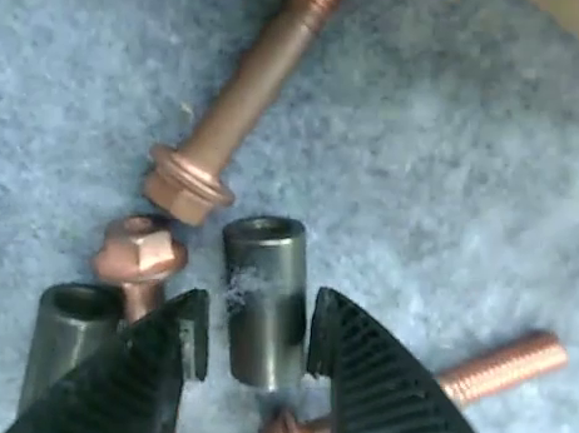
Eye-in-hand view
length of the upright-lying dark sleeve near (265, 300) (centimeters)	4
the long bolt near (265, 73) depth value (centimeters)	11
